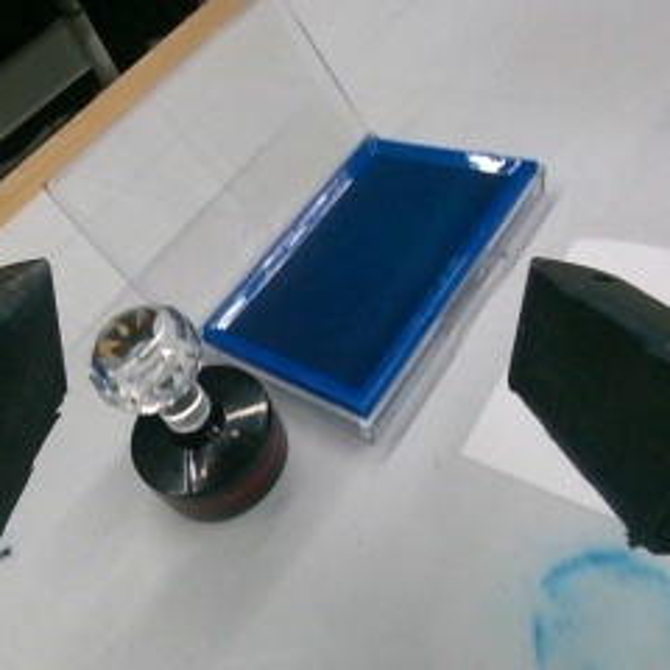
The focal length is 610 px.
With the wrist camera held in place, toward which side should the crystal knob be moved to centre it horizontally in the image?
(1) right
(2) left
(1)
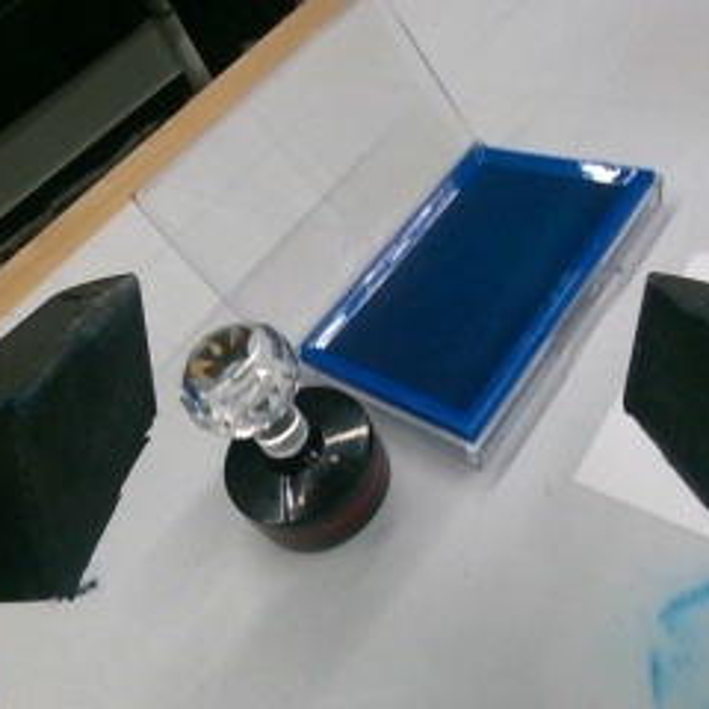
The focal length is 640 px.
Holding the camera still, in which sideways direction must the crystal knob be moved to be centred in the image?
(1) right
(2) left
(1)
